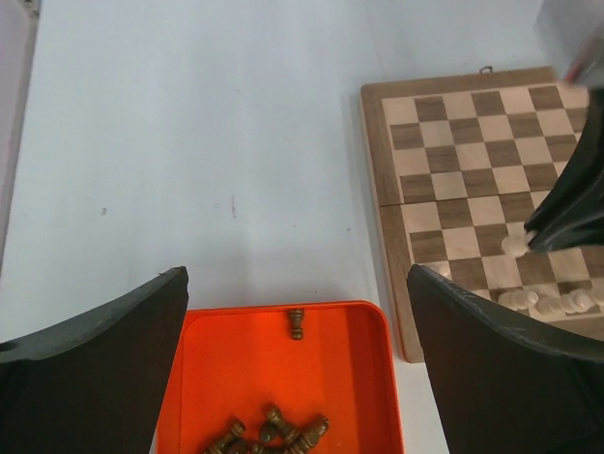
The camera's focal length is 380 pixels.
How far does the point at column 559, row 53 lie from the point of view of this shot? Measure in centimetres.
13.3
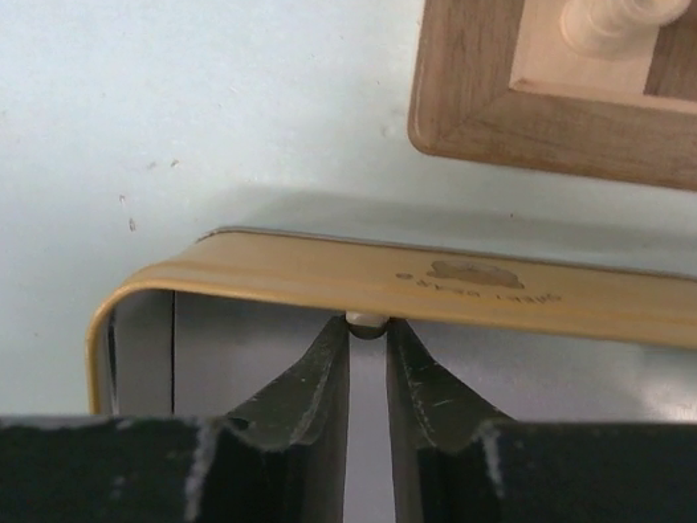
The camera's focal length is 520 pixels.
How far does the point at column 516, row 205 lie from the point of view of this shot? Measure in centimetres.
15.7
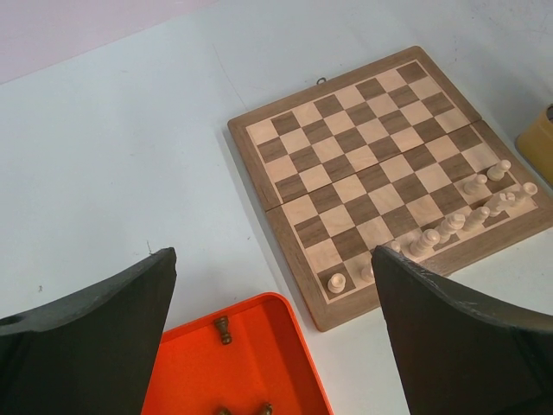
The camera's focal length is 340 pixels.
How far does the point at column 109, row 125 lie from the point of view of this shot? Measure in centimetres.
48.8
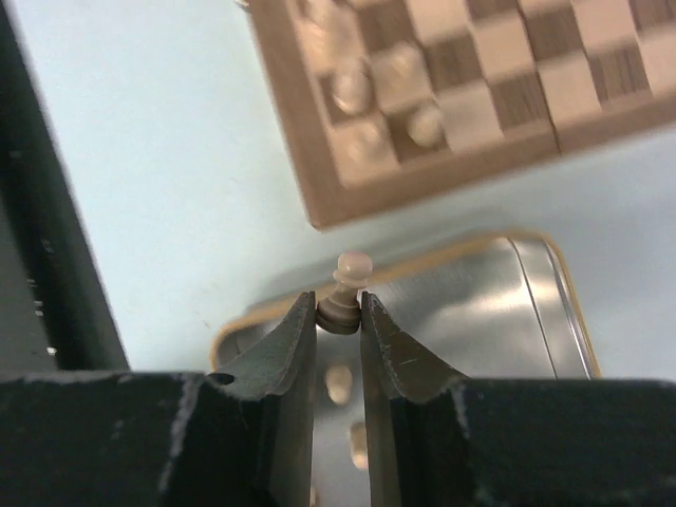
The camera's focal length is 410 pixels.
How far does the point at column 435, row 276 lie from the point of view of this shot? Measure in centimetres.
25.0
